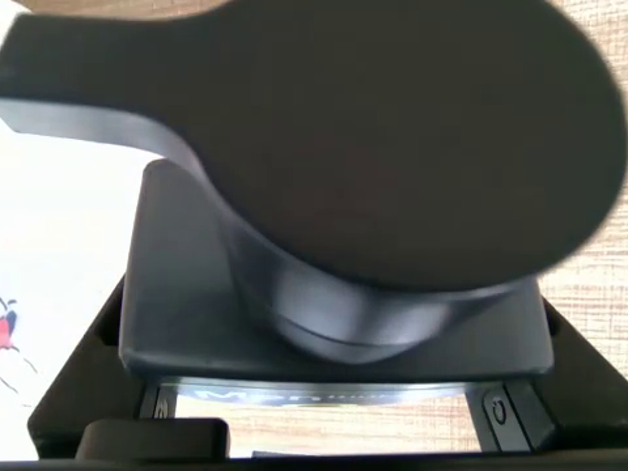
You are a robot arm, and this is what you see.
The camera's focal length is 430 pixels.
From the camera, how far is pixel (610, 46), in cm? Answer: Pixel (610, 46) sits about 22.7 cm away.
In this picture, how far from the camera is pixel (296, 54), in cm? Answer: About 4.7 cm from the camera.
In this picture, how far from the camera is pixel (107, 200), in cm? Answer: Depth: 27.6 cm.
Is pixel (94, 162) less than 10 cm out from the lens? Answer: no
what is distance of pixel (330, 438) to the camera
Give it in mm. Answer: 295 mm or so.
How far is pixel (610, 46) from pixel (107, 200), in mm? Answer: My estimate is 297 mm.
